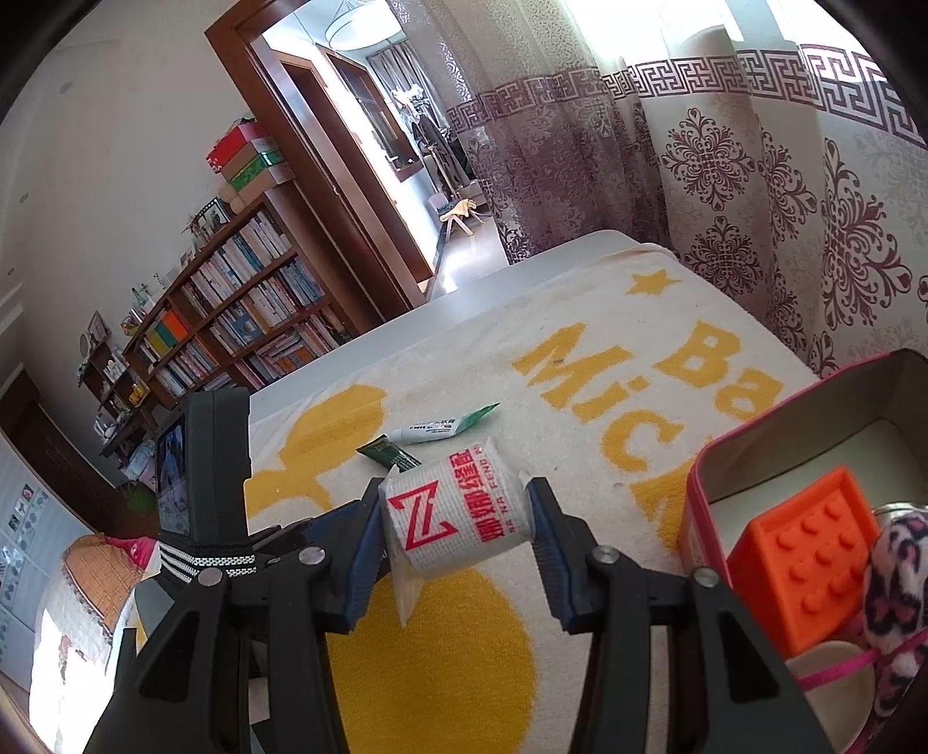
If this photo were cut into a left photo and a right photo, which one, left or right, would the small box @ column 239, row 134 mostly be missing from?
right

Suppose the small box @ column 239, row 134 gets flicked horizontally so it leaves the picture as soon as possible. Does it go left or right?
left

